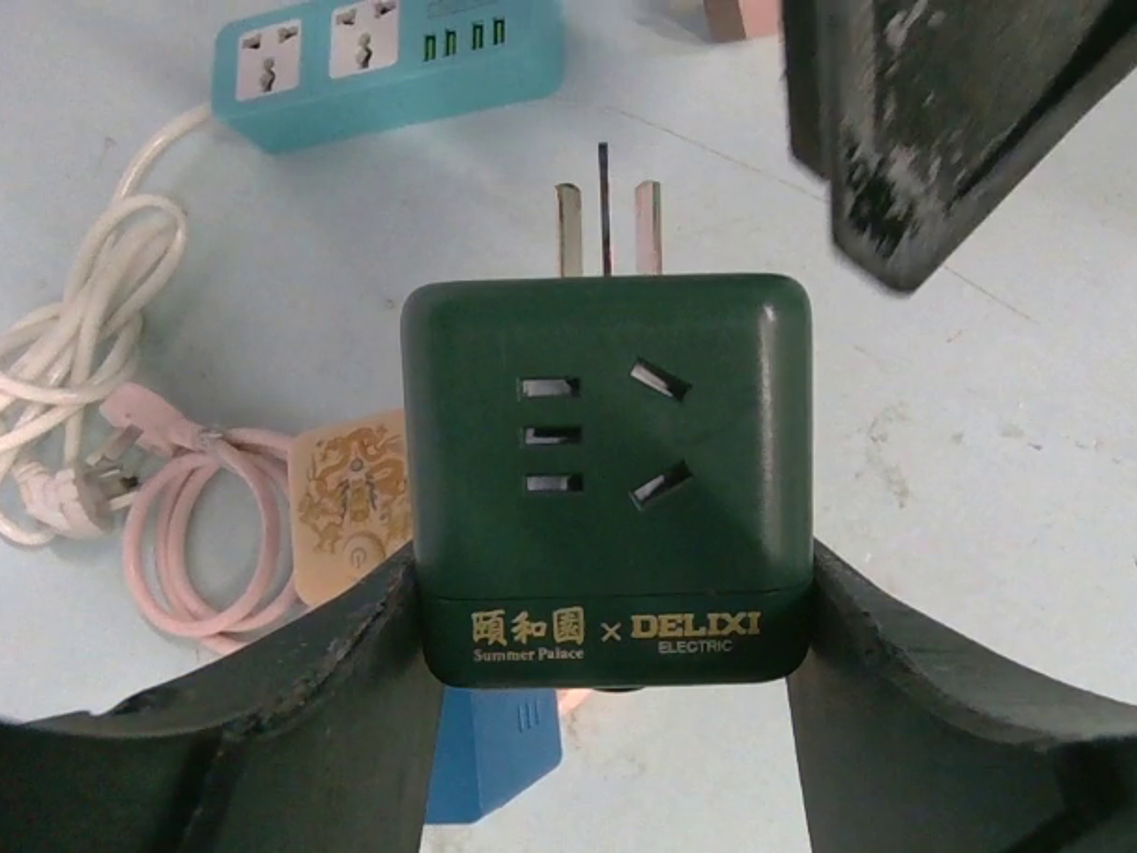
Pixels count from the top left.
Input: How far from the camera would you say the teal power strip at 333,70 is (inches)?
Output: 13in
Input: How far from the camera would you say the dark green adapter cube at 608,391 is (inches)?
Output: 4in
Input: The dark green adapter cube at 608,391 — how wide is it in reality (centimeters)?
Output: 5cm
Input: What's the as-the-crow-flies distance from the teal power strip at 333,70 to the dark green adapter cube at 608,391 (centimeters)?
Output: 31cm
